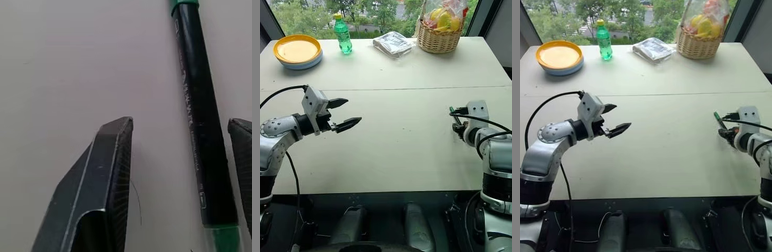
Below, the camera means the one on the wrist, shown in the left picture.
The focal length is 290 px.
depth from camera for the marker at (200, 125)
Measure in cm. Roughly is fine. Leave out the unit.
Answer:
10
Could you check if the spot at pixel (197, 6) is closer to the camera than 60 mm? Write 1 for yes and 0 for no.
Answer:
0
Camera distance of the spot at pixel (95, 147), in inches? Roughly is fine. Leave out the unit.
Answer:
3
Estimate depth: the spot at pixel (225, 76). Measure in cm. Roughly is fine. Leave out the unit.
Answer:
11
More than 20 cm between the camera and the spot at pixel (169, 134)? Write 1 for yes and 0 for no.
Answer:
0
